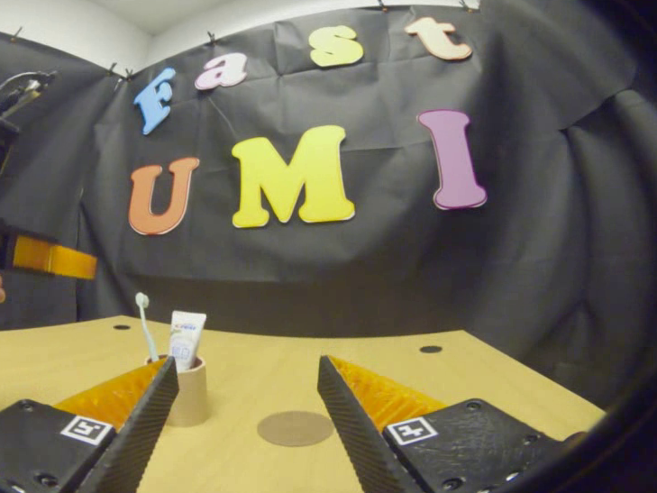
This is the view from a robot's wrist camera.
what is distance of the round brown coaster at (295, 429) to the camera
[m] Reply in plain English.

Around 0.293 meters.

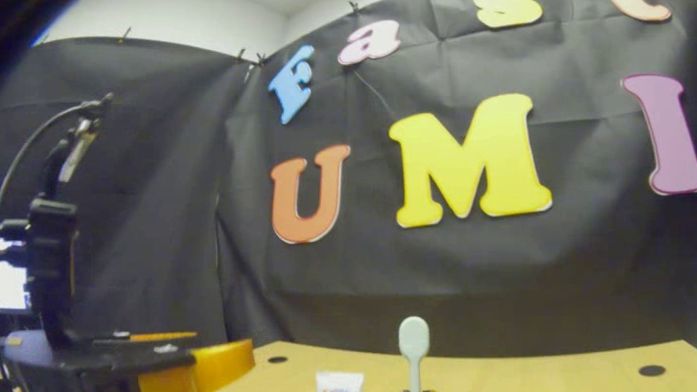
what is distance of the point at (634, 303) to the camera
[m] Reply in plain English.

Around 0.363 meters.

